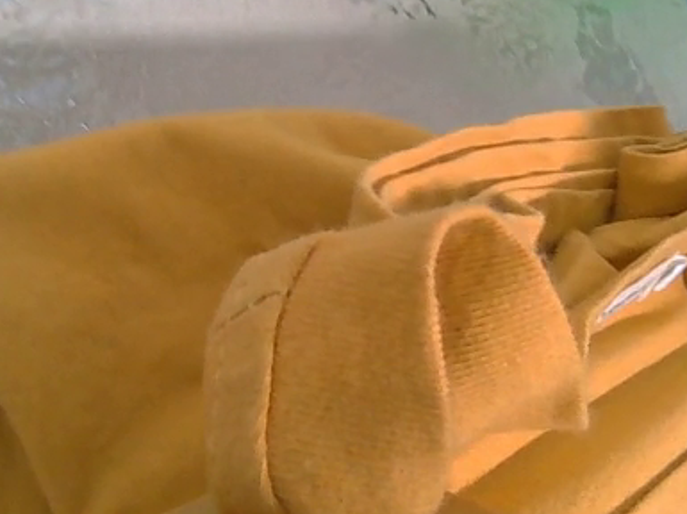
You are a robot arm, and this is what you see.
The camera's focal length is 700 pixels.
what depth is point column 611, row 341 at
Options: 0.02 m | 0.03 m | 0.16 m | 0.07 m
0.16 m
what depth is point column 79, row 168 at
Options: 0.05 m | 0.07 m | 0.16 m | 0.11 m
0.16 m
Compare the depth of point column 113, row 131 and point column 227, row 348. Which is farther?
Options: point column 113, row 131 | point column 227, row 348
point column 113, row 131
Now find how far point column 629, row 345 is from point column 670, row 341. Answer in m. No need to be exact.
0.02 m
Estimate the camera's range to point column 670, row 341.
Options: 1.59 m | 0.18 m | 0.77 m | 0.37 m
0.18 m
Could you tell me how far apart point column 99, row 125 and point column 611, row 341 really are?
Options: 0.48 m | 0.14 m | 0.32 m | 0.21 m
0.14 m
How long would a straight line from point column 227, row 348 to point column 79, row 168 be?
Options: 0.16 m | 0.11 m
0.11 m
